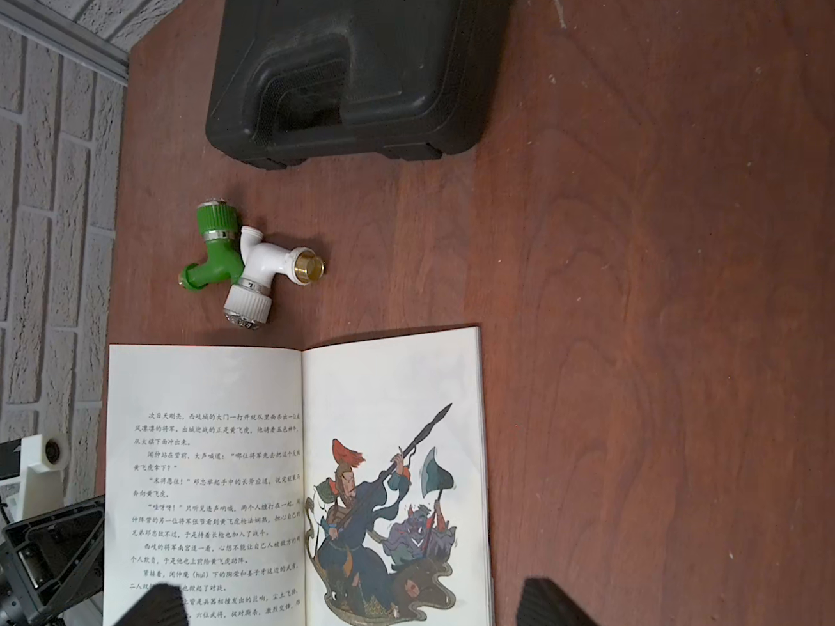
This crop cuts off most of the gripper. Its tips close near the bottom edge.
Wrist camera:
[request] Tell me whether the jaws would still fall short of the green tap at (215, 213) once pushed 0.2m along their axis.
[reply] yes
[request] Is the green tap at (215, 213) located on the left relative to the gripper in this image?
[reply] yes
